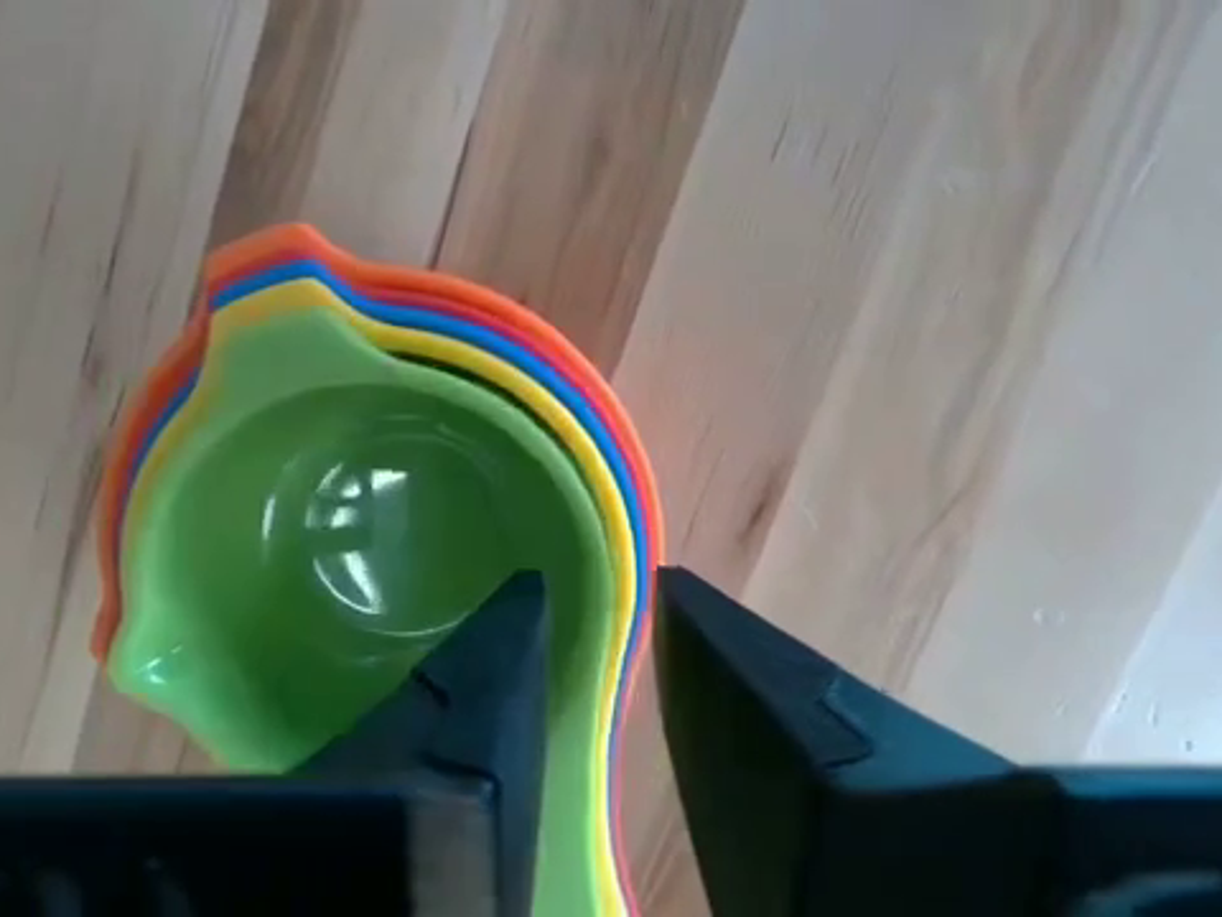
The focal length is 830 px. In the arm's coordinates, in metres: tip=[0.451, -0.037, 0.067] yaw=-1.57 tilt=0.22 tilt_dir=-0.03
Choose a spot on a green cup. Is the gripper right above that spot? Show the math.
Green cup: pixel (352, 574)
Where the gripper would land: (607, 599)
Offset right in the picture ≈ -0.038 m
Offset up in the picture ≈ -0.003 m
Picture right, in the arm's axes = (cos(yaw), sin(yaw)) = (cos(-1.57), sin(-1.57)) = (0.001, -1.000)
Picture up, in the arm's axes = (-sin(yaw), cos(yaw)) = (1.000, 0.001)
Move = offset right * picture right + offset up * picture up = -0.038 * (0.001, -1.000) + (-0.003) * (1.000, 0.001) = (-0.003, 0.038) m
Goal = tip + move = (0.451, -0.037) + (-0.003, 0.038) = (0.448, 0.001) m
Distance to move = sqrt((-0.003)^2 + 0.038^2) = 0.038 m
Lined up (within 0.02 m)? 0.038 >= 0.02, so no
